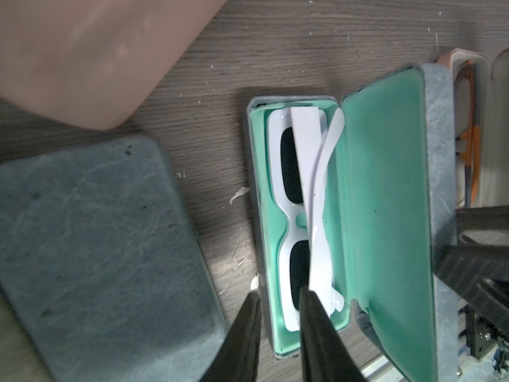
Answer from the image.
In image space, the end effector points at the lid at column 396, row 144 after moving up.
The forward distance from the fingertips along the approach axis to the lid at column 396, row 144 is 32 mm.
Relative to my fingers, the lid at column 396, row 144 is on my right.
